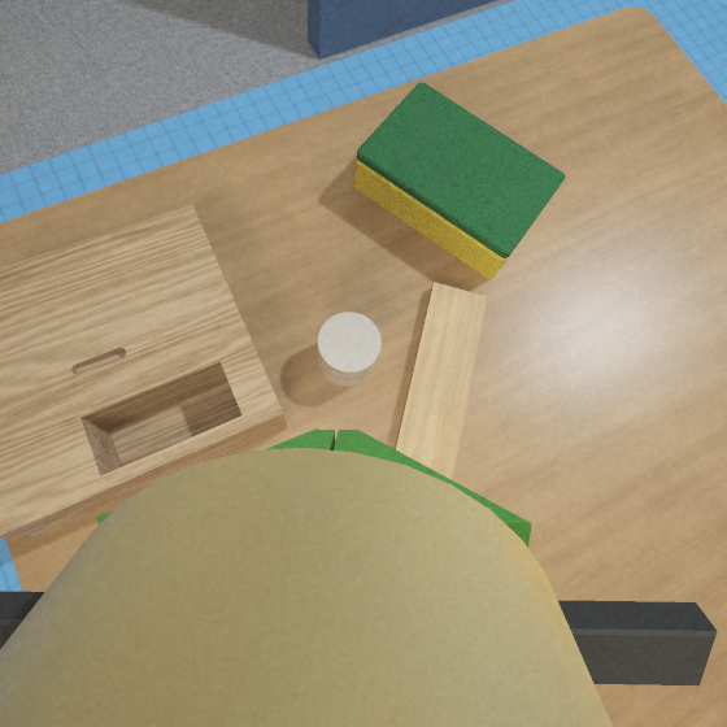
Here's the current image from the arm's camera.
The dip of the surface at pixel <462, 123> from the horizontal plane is 0°.
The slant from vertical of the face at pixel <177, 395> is 1°.
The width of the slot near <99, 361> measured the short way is 0.5 cm.
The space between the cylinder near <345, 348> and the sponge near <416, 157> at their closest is 7.2 cm.
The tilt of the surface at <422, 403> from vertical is 90°.
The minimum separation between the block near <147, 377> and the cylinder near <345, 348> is 2.7 cm.
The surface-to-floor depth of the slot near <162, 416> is 3.2 cm.
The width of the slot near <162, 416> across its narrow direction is 2.6 cm.
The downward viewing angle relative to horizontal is 72°.
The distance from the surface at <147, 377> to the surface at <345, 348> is 8.9 cm.
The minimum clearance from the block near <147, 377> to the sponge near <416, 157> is 9.1 cm.
